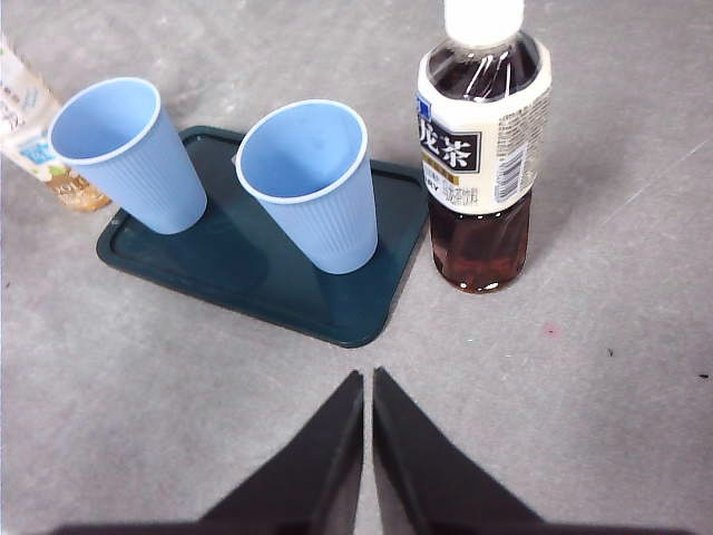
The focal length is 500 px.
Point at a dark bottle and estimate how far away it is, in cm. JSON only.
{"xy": [482, 144], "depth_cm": 22.9}
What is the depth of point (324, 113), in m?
0.329
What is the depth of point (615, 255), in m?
0.353
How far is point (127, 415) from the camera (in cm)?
36.0
